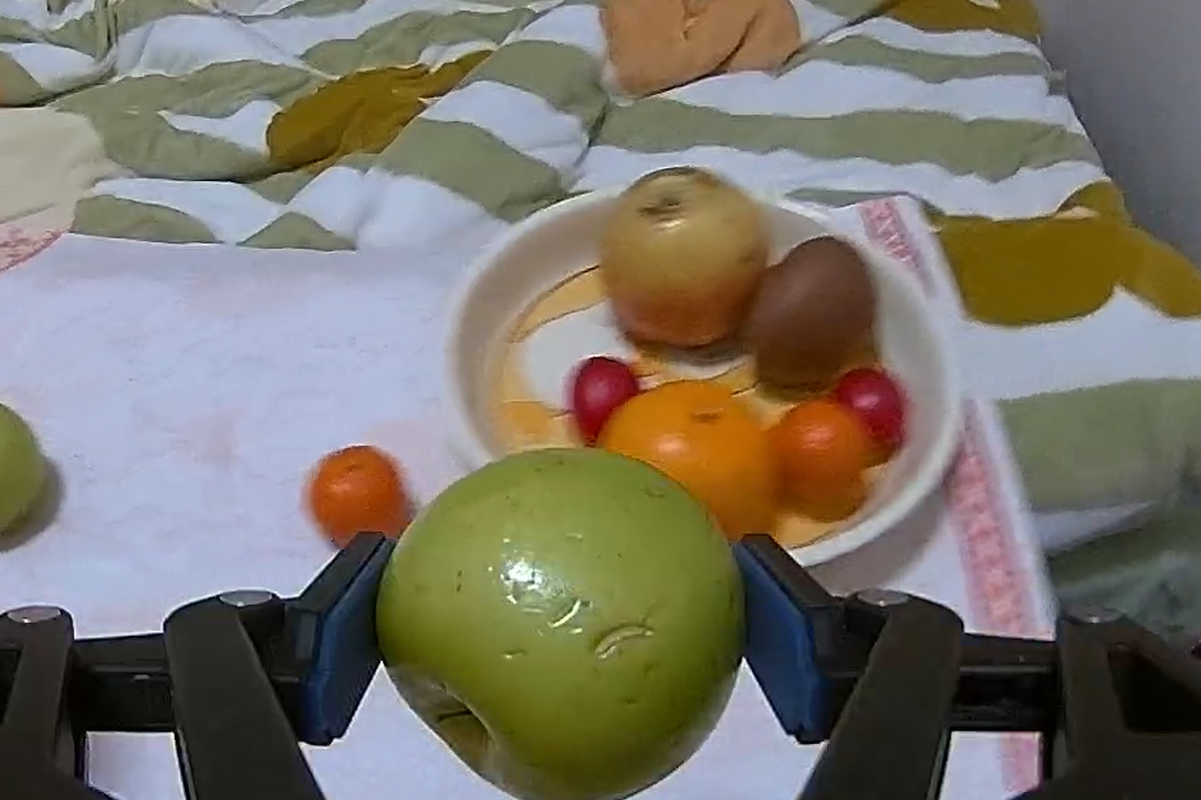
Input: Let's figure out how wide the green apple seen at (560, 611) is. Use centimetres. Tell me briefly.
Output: The green apple seen at (560, 611): about 4.7 cm.
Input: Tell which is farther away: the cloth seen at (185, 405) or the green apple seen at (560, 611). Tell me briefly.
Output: Probably the cloth.
